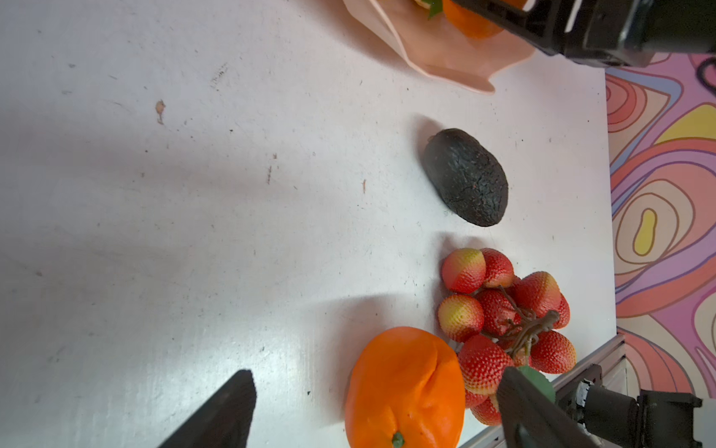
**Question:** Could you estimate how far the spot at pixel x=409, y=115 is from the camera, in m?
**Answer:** 0.240

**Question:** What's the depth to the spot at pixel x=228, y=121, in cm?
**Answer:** 15.9

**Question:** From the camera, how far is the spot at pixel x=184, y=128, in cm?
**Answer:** 14.7

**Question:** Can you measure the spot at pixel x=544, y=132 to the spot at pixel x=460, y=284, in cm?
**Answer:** 30.5

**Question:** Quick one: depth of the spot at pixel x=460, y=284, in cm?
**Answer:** 23.3

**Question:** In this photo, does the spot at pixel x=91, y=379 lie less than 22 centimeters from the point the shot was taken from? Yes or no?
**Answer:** Yes

